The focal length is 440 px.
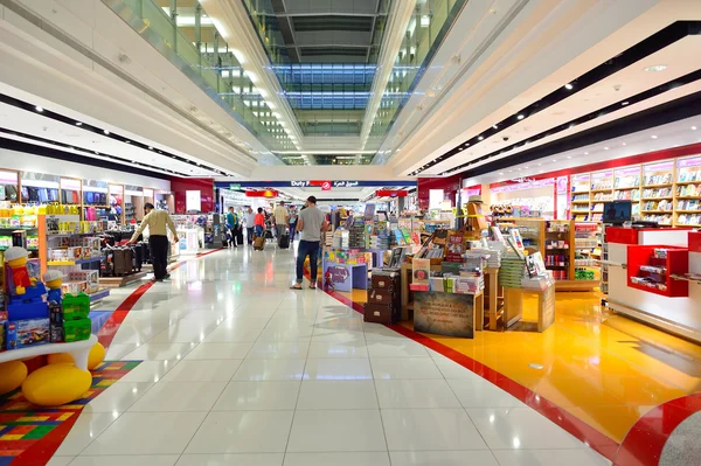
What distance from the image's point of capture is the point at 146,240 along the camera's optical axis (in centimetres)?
1070

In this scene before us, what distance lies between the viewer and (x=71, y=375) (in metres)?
3.08

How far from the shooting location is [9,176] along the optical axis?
10711 mm

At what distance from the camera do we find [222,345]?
4461 mm

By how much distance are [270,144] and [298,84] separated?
9.20 ft

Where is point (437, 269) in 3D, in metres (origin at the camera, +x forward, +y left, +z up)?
(5.26, -1.05, -0.44)

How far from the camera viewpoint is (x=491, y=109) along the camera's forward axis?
306 inches

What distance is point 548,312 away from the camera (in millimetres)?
5289

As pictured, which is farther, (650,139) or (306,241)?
(650,139)

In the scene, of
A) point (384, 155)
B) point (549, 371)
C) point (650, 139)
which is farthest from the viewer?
point (384, 155)

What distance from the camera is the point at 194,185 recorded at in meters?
21.3

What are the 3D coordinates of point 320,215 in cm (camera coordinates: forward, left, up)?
(769, 53, 31)

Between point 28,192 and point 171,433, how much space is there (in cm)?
1163

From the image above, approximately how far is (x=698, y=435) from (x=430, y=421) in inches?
55.1

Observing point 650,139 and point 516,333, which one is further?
point 650,139

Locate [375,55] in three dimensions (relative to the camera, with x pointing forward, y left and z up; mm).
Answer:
(14547, -838, 5922)

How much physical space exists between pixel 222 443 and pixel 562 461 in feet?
6.22

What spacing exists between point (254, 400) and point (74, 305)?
1.47 meters

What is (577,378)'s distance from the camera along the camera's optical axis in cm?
357

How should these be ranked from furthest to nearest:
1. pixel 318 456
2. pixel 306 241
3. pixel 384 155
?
pixel 384 155
pixel 306 241
pixel 318 456

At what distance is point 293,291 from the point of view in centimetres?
763

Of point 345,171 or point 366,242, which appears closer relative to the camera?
point 366,242

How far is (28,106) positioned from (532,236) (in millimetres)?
8635
